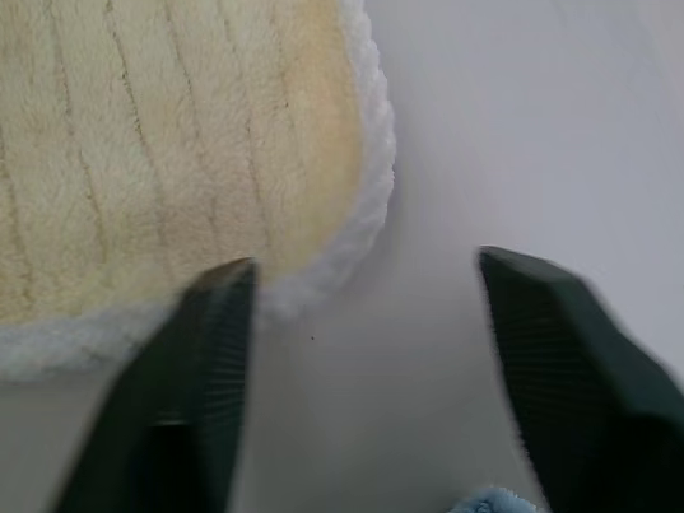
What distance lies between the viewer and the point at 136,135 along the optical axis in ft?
0.354

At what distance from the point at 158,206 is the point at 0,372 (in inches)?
1.68

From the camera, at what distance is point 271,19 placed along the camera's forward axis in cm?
12.6

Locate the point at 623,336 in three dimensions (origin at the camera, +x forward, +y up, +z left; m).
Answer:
(0.071, -0.011, -0.039)

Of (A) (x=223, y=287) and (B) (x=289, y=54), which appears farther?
(B) (x=289, y=54)

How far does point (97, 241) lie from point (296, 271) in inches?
1.69

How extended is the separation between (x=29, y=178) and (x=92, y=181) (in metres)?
0.012

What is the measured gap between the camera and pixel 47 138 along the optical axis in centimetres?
10.1

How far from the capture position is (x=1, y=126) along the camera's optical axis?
0.099 meters

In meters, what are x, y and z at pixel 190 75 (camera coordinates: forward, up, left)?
(0.115, 0.043, 0.036)

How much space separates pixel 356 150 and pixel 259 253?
0.037 meters

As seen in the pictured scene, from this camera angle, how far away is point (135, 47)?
0.368ft

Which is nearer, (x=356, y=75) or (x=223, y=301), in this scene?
(x=223, y=301)

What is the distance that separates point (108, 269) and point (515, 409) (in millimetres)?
82

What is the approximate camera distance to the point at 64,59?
0.348 ft

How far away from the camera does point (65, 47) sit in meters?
0.107

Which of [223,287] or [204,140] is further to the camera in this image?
[204,140]

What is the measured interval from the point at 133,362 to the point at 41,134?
2.49 inches

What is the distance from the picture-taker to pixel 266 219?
115mm

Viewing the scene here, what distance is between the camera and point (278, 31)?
126 millimetres

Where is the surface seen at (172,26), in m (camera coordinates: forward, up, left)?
(0.116, 0.055, 0.040)
